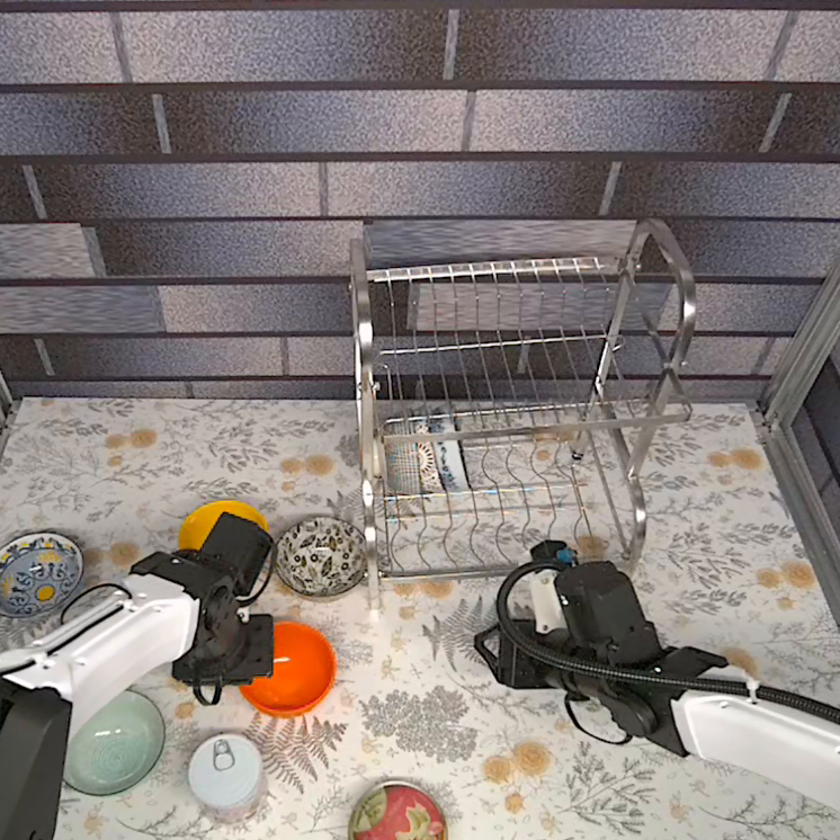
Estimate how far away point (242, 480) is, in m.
1.142
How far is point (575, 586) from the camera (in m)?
0.721
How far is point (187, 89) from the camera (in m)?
0.911
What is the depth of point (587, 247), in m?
1.082
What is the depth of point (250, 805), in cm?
82.4
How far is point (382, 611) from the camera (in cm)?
101.0
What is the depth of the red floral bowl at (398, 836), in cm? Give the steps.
Edge pixels: (347, 836), (450, 836)
Physical size: about 10.3 cm
Size in pixels = 450 - 347 = 103 px
Focal length: about 820 px
Depth = focal length * physical size / size in pixels = 820 * 10.3 / 103 = 82.0 cm
